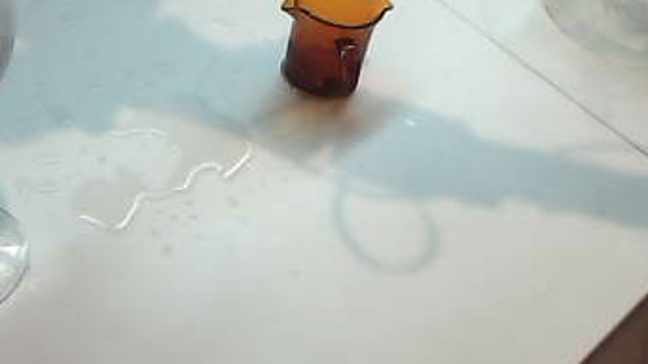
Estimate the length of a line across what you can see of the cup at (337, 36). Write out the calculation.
Real size: about 5.2 cm
Opposite edges: (288, 14), (366, 49)
Size in pixels = sqrt((366 - 288)^2 + (49 - 14)^2) = 85 px
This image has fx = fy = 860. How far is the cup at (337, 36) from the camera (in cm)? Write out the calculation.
Depth = focal length * real size / size in pixels = 860 * 5.2 / 85 = 52.6 cm
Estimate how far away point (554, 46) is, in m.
0.649
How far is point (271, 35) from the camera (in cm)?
58.0
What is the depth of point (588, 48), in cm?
65.7
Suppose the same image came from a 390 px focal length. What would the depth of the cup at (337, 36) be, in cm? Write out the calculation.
Depth = focal length * real size / size in pixels = 390 * 5.2 / 85 = 23.9 cm
